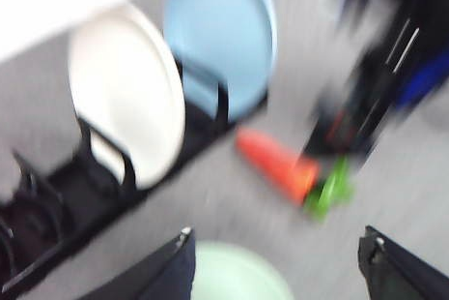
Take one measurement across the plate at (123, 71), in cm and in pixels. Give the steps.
Real size ≈ 19.8 cm
Opposite edges: (89, 21), (171, 165)
Size in the image = sqrt((171 - 89)^2 + (165 - 21)^2) = 166 px
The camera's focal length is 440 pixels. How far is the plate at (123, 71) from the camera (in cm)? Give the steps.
Depth = focal length * real size / size in the image = 440 * 19.8 / 166 = 52.5 cm
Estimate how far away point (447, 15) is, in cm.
30.5
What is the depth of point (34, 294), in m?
0.46
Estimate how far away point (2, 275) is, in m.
0.45
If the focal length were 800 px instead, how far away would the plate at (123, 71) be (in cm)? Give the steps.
Depth = focal length * real size / size in the image = 800 * 19.8 / 166 = 95.4 cm
